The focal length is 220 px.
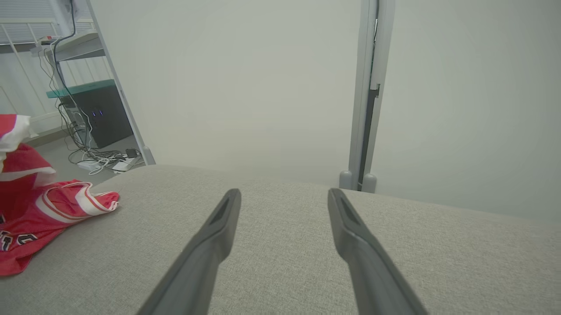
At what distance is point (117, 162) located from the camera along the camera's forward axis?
60.56 inches

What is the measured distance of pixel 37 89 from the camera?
2.075m

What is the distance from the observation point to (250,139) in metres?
0.801

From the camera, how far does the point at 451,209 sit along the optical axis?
343 millimetres

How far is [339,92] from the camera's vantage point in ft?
1.970

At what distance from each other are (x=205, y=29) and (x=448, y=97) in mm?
707

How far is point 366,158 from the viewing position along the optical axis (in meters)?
0.670

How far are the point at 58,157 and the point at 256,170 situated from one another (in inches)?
79.11

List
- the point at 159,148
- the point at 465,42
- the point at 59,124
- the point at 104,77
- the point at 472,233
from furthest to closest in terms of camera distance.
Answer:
the point at 104,77
the point at 59,124
the point at 159,148
the point at 465,42
the point at 472,233

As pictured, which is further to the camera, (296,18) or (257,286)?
(296,18)

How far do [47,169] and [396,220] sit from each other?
1.775ft

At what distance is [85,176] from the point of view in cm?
142.0

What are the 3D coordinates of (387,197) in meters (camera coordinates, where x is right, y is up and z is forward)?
(0.190, -0.040, 0.382)

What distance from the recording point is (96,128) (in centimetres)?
182.3

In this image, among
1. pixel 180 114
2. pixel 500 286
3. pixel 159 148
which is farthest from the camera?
pixel 159 148

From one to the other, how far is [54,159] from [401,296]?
2563mm

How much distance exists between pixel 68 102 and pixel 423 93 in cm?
236.3

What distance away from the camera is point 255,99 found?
71.4 centimetres

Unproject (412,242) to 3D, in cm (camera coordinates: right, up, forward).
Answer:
(16.7, -8.5, 26.9)

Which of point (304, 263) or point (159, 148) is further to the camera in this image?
point (159, 148)

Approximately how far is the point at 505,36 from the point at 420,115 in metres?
0.213

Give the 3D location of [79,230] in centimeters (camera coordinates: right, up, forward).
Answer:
(-32.3, -9.0, 34.0)

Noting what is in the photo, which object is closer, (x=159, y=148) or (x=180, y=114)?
(x=180, y=114)
